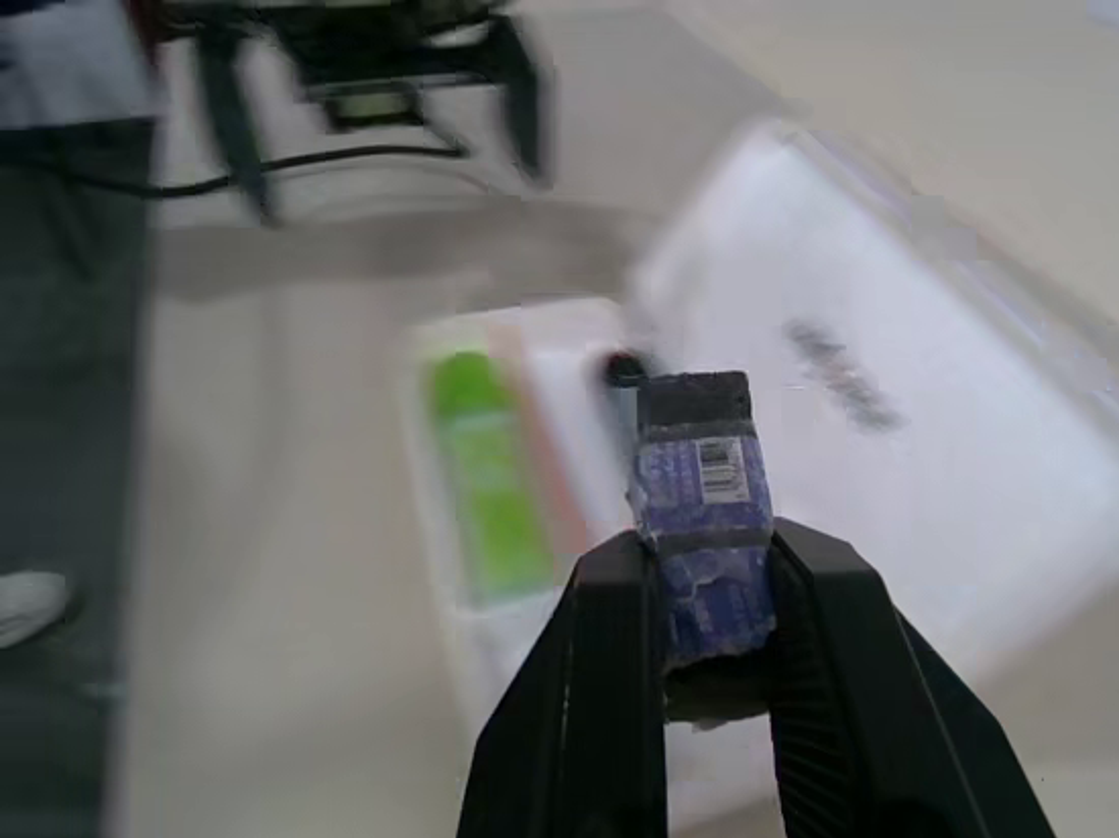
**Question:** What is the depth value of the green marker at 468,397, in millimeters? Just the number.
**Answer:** 291

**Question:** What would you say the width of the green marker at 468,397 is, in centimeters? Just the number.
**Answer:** 2.5

